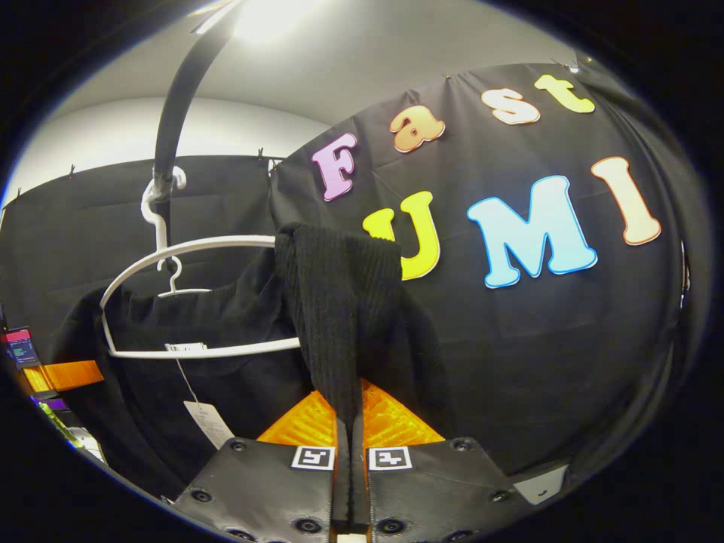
Prompt: Does pixel (524, 207) or pixel (331, 432) sit farther from the camera?
Response: pixel (524, 207)

Prompt: How far does the camera sit from pixel (473, 415), in centimetres?
Response: 56.8

Prompt: Between pixel (444, 286) and pixel (320, 159), which is at greater depth?
Response: pixel (320, 159)

Prompt: From the camera, how far is pixel (280, 195), in centimetres?
Response: 123.1

Prompt: Tell me the distance from the camera to pixel (213, 221). Give it in centimetres.
Response: 116.2

Prompt: Pixel (473, 415) is how far from pixel (280, 195), in centimetres?
Response: 143.9

